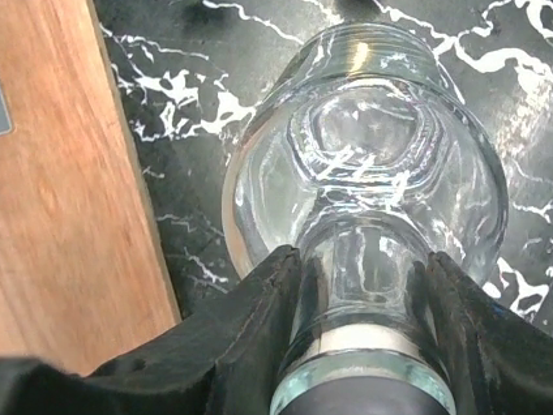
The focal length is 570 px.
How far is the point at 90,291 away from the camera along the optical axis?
1.219 feet

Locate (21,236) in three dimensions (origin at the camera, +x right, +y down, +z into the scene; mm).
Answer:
(-153, 18, 375)

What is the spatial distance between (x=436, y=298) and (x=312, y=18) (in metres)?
0.28

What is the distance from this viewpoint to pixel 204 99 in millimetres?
371

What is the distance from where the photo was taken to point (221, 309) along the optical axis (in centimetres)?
10.0

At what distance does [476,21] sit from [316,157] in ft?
0.82

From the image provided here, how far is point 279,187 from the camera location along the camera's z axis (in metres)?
0.16

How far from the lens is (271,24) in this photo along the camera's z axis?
36.4cm

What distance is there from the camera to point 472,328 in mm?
85

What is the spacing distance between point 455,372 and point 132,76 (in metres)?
0.33

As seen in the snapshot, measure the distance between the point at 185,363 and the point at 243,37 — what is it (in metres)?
0.32

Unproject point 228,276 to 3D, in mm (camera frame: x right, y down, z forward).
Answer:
(-29, 44, 375)

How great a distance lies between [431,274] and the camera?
0.12 m

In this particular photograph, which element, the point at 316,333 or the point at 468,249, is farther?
the point at 468,249

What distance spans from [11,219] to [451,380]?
13.38 inches

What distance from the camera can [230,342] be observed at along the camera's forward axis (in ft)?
0.28

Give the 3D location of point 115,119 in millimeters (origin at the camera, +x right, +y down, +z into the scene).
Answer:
(-96, -54, 364)

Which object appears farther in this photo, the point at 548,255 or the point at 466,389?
the point at 548,255

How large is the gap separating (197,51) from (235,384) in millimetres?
323

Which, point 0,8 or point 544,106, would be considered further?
point 0,8

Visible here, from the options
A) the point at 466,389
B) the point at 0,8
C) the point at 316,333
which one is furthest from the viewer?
the point at 0,8

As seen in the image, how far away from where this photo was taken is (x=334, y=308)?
112 millimetres

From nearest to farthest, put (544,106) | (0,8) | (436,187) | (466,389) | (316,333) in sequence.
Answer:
(466,389) → (316,333) → (436,187) → (544,106) → (0,8)
